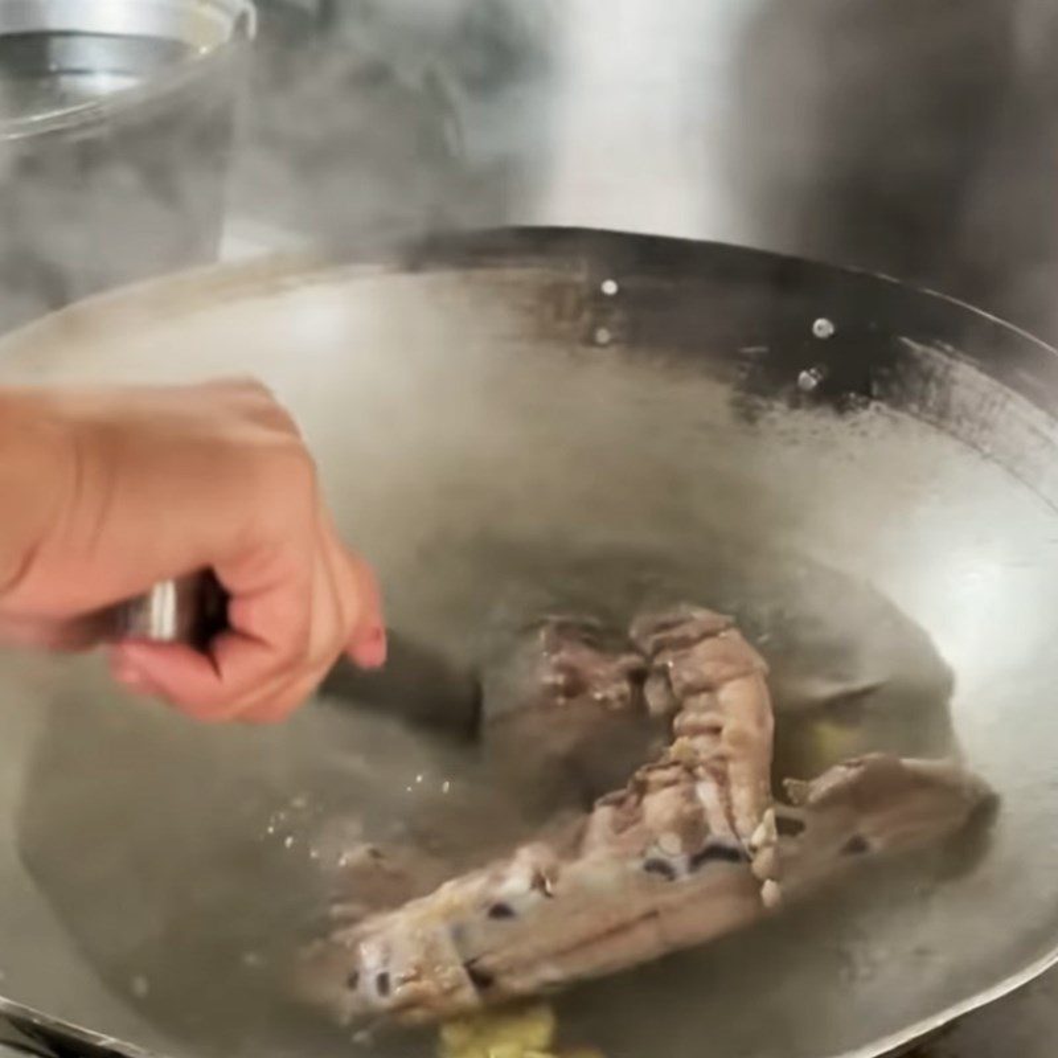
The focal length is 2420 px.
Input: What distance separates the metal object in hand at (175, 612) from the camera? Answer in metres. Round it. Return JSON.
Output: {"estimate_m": 0.82}
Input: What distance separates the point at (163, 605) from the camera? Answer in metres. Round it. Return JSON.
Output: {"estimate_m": 0.82}
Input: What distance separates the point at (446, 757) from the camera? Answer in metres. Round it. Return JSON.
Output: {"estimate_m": 1.03}
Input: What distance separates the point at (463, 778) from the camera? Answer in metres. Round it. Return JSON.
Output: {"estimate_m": 1.03}
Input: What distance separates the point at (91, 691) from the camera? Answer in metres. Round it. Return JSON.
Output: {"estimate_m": 1.05}
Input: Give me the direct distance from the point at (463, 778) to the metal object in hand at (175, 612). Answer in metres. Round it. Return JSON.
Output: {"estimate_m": 0.24}
